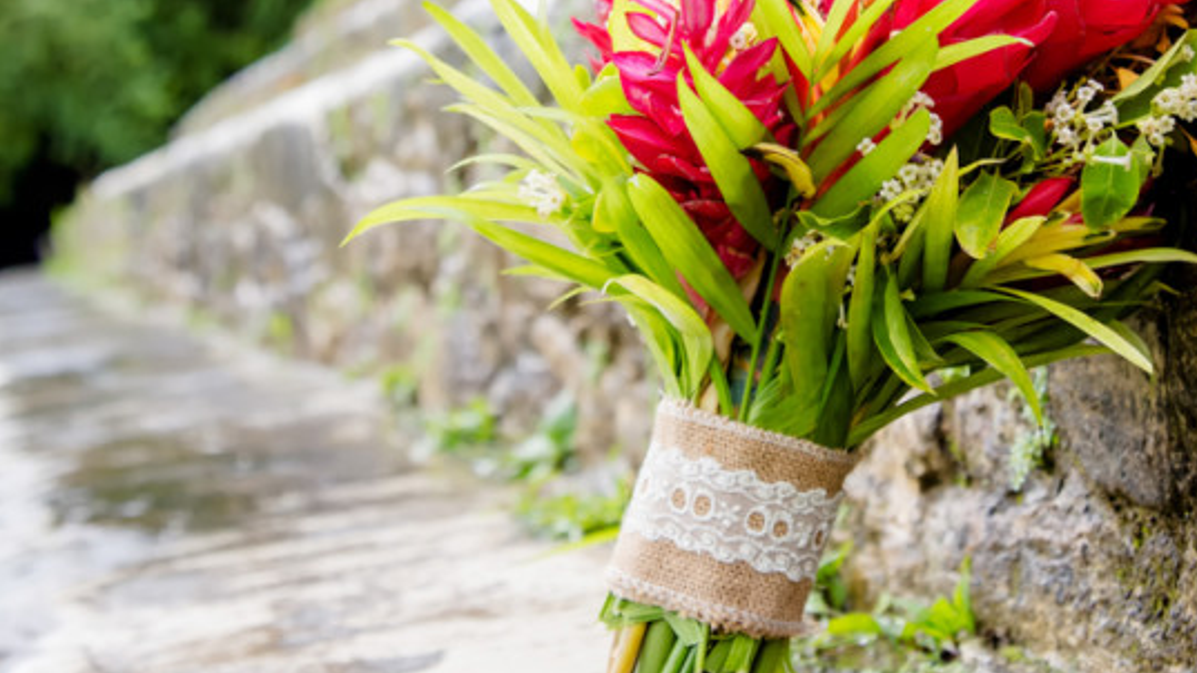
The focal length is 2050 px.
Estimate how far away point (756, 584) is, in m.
0.701
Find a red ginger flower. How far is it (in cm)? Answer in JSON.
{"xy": [658, 36], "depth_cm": 69.1}
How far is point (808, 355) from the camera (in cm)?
68.9
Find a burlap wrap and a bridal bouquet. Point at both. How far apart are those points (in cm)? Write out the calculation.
Burlap wrap: at (727, 522), depth ≈ 69.9 cm
Bridal bouquet: at (832, 172), depth ≈ 68.0 cm
Gap in the image plane ≈ 12.4 cm
Depth gap = 69.9 − 68.0 = 1.9 cm
Total distance = √(gap in the image plane² + depth gap²) = √(12.4² + 1.9²) = 12.5 cm
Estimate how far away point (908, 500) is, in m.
0.949
